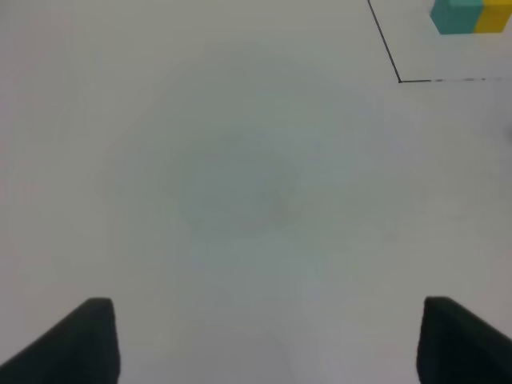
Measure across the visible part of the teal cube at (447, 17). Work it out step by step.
Actual size ~ 5.6 cm
Edge pixels: (430, 17), (478, 17)
Size in the image = 478 - 430 = 48 px
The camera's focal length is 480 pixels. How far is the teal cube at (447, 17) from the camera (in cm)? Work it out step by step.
Depth = focal length * actual size / size in the image = 480 * 5.6 / 48 = 56.0 cm
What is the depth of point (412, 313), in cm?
37.0
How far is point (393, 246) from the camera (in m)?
0.405
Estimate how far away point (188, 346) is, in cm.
34.7
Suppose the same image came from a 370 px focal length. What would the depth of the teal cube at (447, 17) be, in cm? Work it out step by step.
Depth = focal length * actual size / size in the image = 370 * 5.6 / 48 = 43.2 cm
